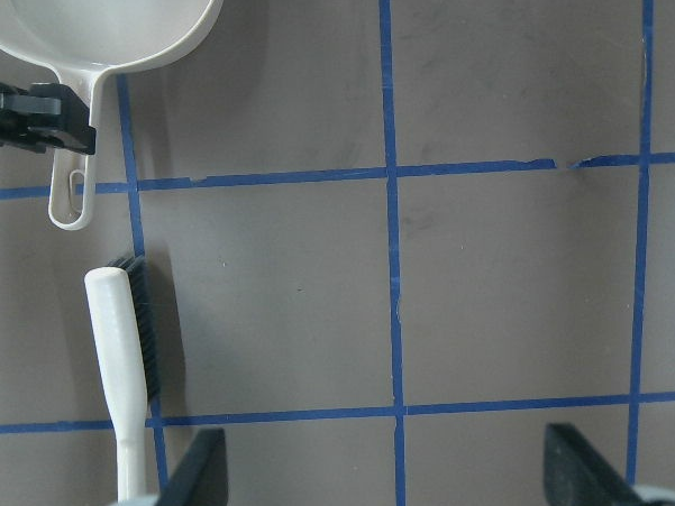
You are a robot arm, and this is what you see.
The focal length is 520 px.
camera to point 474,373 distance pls 518 millimeters
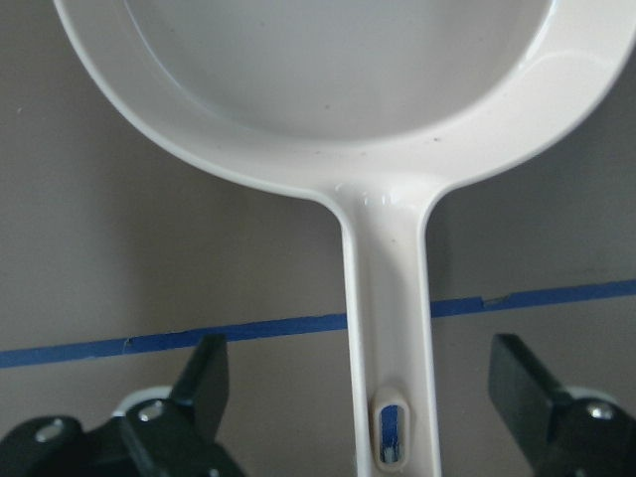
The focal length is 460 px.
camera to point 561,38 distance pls 212 millimeters
